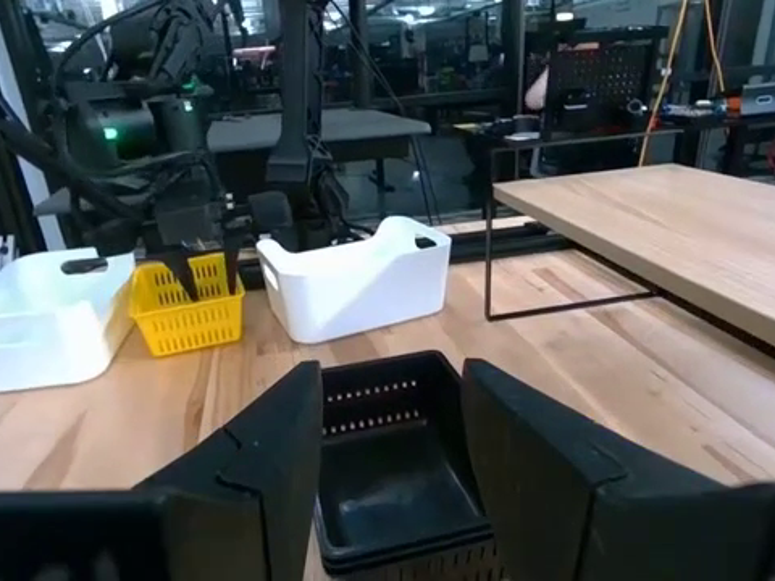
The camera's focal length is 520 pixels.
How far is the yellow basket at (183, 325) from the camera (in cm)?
52.5
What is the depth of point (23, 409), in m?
0.473
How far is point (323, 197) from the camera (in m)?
0.673
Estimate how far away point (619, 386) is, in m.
0.440
